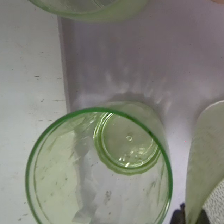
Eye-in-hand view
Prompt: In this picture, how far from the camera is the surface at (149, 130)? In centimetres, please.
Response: 12.1 cm

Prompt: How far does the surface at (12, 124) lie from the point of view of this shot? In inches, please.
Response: 9.1 in

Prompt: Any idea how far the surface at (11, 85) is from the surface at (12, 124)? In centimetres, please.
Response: 3.0 cm

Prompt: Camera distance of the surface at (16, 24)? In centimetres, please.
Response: 21.4 cm

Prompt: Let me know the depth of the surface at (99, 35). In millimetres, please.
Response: 195 mm

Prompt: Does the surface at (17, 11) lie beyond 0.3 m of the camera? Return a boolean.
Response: False

